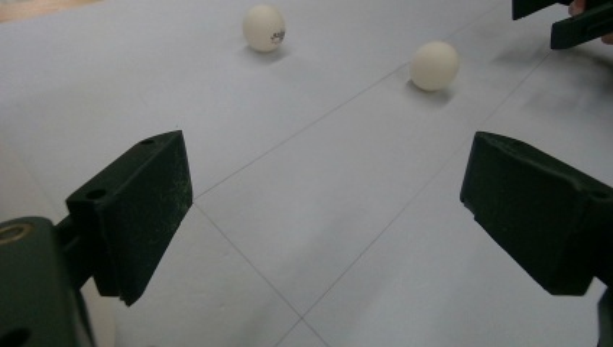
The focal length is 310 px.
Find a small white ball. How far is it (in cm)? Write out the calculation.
Pixel: (435, 62)
Opposite edges: (434, 42), (434, 90)
Apparent size = 90 - 42 = 48 px
Real size: about 3.8 cm
Depth = focal length * real size / apparent size = 310 * 3.8 / 48 = 24.5 cm
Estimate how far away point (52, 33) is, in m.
0.296
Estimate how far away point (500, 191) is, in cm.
8.1
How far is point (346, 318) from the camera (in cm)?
14.9
